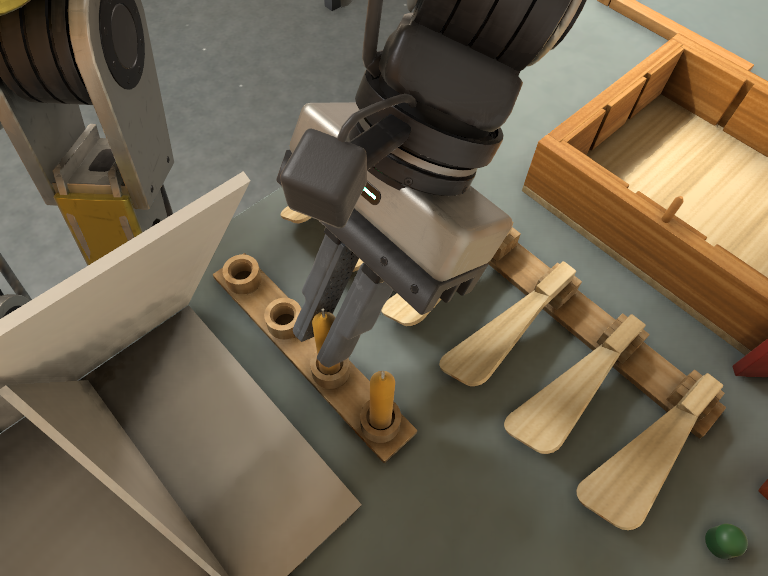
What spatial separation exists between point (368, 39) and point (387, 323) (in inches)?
8.85

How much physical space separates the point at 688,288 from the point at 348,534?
0.958ft

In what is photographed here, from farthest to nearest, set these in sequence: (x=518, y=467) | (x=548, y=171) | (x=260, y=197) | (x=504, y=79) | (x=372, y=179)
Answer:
(x=260, y=197) > (x=548, y=171) > (x=518, y=467) > (x=372, y=179) > (x=504, y=79)

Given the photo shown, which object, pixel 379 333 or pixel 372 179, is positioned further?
pixel 379 333

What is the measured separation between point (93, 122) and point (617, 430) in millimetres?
1644

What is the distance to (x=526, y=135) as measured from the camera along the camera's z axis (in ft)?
1.748

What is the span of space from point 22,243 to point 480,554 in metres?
1.419

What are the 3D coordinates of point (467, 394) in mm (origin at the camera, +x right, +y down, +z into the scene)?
(57, 73, 402)

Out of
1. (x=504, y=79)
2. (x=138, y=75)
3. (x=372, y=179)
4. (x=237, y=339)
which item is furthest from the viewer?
(x=138, y=75)

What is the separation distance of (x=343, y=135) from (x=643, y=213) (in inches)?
11.48

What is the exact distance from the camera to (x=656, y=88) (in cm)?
53.0

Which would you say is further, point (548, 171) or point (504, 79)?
point (548, 171)

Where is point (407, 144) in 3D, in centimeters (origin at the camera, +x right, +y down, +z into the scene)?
(1.0, -6.0, 24.4)

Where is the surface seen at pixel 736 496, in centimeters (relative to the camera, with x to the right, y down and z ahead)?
(22.3, 13.2, 37.1)

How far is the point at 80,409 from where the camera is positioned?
0.279m

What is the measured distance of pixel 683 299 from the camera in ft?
1.424

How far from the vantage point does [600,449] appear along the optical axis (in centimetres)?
38.5

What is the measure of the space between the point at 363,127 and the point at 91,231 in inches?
16.21

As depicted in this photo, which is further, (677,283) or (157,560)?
(677,283)

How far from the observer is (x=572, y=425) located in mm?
355

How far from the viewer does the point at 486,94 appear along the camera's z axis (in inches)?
9.50

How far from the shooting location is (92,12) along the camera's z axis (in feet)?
1.421

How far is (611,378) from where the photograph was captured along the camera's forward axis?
1.348ft
